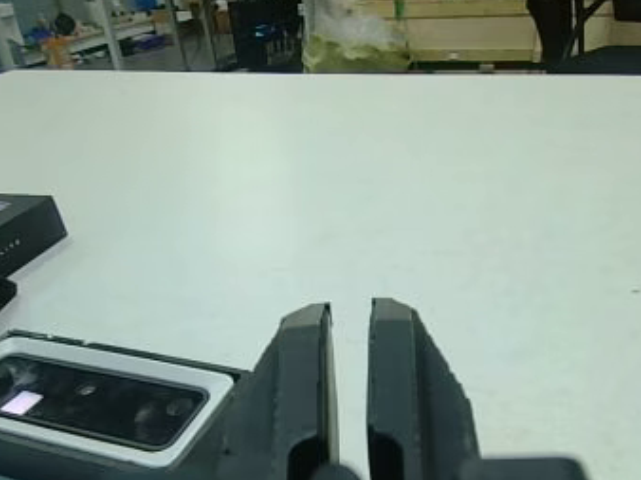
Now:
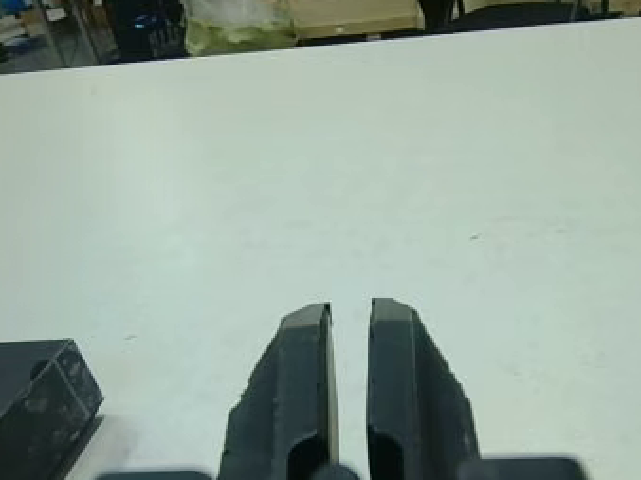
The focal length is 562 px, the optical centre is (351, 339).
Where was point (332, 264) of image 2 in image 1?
[485, 304]
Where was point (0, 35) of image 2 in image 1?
[131, 29]
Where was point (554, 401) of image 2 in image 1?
out of view
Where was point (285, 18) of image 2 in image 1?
[401, 39]
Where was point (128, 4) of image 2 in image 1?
[251, 13]
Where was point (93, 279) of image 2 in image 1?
[249, 286]
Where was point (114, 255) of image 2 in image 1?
[267, 264]
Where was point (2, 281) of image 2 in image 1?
[164, 275]
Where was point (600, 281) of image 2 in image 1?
out of view
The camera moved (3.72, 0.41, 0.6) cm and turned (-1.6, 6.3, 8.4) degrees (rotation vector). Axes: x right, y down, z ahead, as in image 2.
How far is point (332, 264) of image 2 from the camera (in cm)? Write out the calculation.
Match in image 1: (485, 304)
Lens distortion: small
Without the rotation = (485, 304) rotated by (1.6, -6.3, -8.4) degrees = (414, 275)
Shift in x = 414 − 332 = 82 px
Pixels from centre = 414 − 351 = 63 px
Depth = (focal length × move right − pixels from centre × move ahead) ÷ shift = (562 × 3.72 − 63 × 0.6) ÷ 82 = (2090.64 − 37.8) ÷ 82 = 2052.84 ÷ 82 = 25.0 cm
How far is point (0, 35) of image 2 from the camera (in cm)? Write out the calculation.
Match in image 1: (131, 29)
Lens distortion: small
Without the rotation = (131, 29) rotated by (1.6, -6.3, -8.4) degrees = (4, 33)
Shift in x = 4 − 0 = 4 px, too small to triangulate
Estimated depth ≈ 354.8 cm
